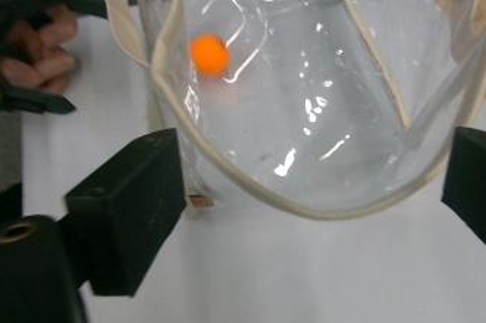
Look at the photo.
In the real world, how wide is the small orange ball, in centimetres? Around 3.9 centimeters.
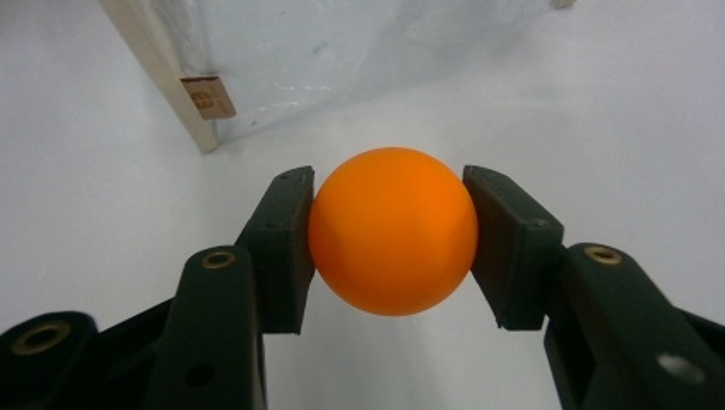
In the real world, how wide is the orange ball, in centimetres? Around 4.1 centimeters.
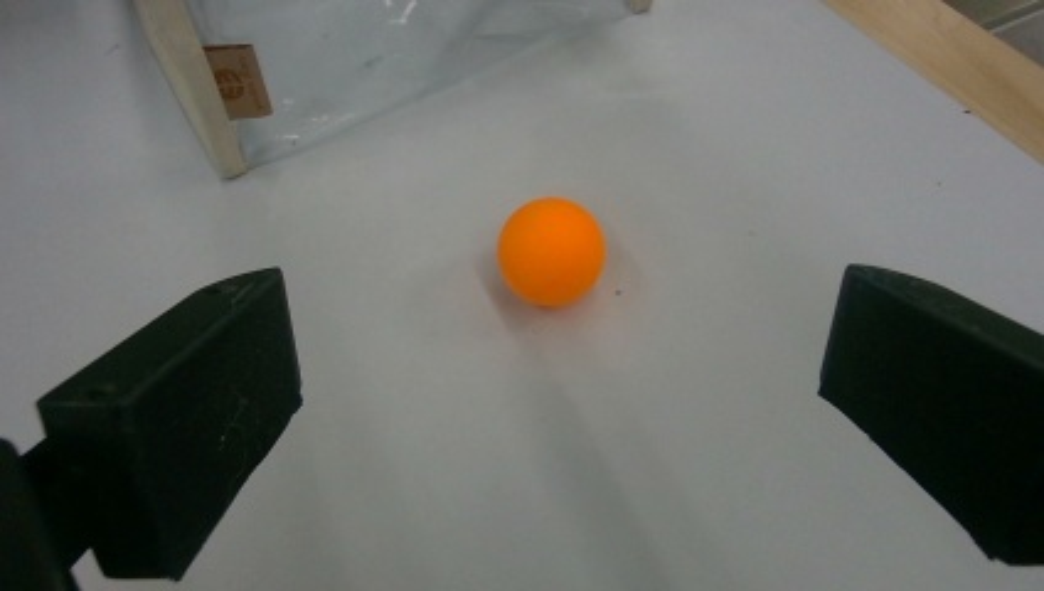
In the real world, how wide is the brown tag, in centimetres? Around 1.8 centimeters.
